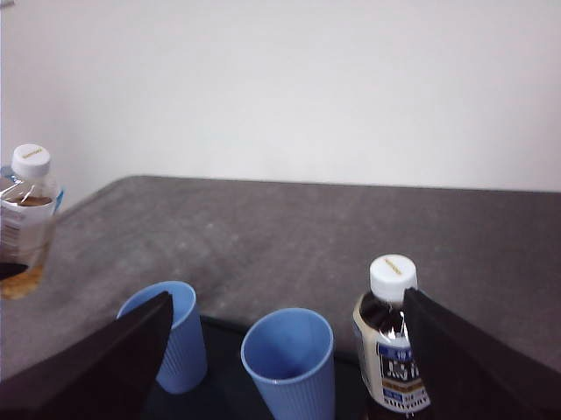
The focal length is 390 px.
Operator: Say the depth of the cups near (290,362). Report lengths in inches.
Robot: 15.9 in
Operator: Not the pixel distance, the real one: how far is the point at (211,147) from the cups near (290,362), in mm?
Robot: 616 mm
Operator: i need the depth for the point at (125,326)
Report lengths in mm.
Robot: 96 mm
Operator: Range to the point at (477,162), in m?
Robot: 0.694 m
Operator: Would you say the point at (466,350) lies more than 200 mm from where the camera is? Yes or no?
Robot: No
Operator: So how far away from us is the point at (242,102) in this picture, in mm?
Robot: 820 mm
